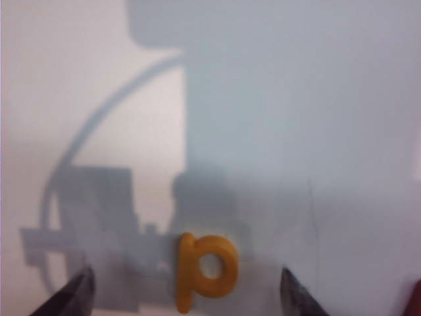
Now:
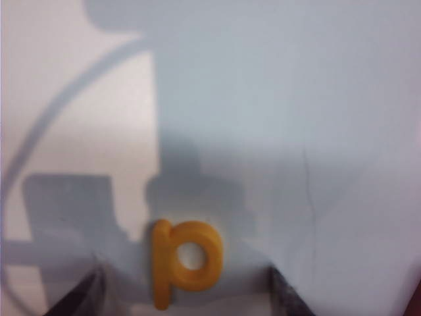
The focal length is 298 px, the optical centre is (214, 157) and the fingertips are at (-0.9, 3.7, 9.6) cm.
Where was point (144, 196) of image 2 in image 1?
[173, 211]
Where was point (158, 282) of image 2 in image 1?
[182, 288]
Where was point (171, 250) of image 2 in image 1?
[194, 259]
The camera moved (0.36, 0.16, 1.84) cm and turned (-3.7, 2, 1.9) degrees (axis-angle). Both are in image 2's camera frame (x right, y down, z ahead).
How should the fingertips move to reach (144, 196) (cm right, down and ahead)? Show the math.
Match in image 1: (173, 211)
Lens distortion: small
Corrected for the turn = (173, 211) rotated by (3.7, -2, -1.9) degrees = (164, 193)
Parallax in x = 164 − 144 = 20 px
Pixels from centre = 164 − 214 = -50 px
Depth = (focal length × move right − pixels from centre × move ahead) ÷ parallax = (298 × 0.36 − (-50) × 1.84) ÷ 20 = (107.28 − (-92)) ÷ 20 = 199.28 ÷ 20 = 10.0 cm
Right of the camera = (x − centre x) × depth ÷ focal length = (144 − 214) × 10.0 ÷ 298 = -2.3 cm
Down from the camera = (y − centre y) × depth ÷ focal length = (196 − 157) × 10.0 ÷ 298 = 1.3 cm
Offset = (right, down, depth) − fingertips = (-2.3, 1.3, 10.0) − (-0.9, 3.7, 9.6) = (-1.4, -2.4, 0.4) cm
Between the fingers? no
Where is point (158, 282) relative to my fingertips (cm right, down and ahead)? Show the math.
Match in image 1: (182, 288)
Lens distortion: small
Corrected for the turn = (182, 288) rotated by (3.7, -2, -1.9) degrees = (176, 267)
Parallax in x = 176 − 158 = 18 px
Pixels from centre = 176 − 214 = -38 px
Depth = (focal length × move right − pixels from centre × move ahead) ÷ parallax = (298 × 0.36 − (-38) × 1.84) ÷ 18 = (107.28 − (-69.92)) ÷ 18 = 177.2 ÷ 18 = 9.8 cm
Right of the camera = (x − centre x) × depth ÷ focal length = (158 − 214) × 9.8 ÷ 298 = -1.8 cm
Down from the camera = (y − centre y) × depth ÷ focal length = (282 − 157) × 9.8 ÷ 298 = 4.1 cm
Offset = (right, down, depth) − fingertips = (-1.8, 4.1, 9.8) − (-0.9, 3.7, 9.6) = (-0.9, 0.4, 0.2) cm
Between the fingers? yes
